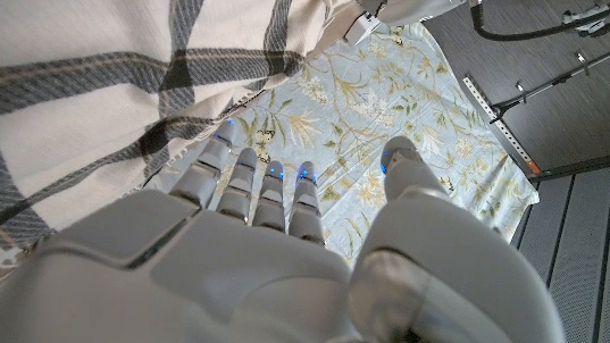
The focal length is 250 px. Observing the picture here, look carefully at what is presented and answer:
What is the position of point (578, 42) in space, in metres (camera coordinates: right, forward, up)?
(1.561, 1.506, 0.682)

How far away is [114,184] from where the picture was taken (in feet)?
1.15

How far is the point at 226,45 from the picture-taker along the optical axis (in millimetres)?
308

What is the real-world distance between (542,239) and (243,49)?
2064 mm

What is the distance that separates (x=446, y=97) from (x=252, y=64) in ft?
2.79

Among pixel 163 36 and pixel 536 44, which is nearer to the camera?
pixel 163 36

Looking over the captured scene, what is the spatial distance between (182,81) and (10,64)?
0.13 metres

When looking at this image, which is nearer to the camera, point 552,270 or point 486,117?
point 552,270

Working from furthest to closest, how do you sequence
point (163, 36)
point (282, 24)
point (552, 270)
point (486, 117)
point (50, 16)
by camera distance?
point (486, 117) → point (552, 270) → point (282, 24) → point (163, 36) → point (50, 16)

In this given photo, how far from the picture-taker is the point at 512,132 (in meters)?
1.92

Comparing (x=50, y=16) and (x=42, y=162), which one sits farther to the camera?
(x=42, y=162)

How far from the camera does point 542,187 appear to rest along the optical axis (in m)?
1.89

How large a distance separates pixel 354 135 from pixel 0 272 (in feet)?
2.40

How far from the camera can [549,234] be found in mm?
1611

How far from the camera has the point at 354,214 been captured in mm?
670

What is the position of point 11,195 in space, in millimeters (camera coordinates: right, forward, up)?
(-283, 232, -22)

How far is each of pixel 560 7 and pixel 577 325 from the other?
1.51 metres

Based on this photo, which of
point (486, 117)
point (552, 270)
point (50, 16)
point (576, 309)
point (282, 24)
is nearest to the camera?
point (50, 16)

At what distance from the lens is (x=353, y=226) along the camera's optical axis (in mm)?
659

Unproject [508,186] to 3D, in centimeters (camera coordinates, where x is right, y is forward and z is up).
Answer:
(72.5, 93.9, -5.0)

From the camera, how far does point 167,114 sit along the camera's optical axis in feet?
0.96

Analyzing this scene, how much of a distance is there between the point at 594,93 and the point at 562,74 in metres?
0.19

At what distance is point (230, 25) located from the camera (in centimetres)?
29.2
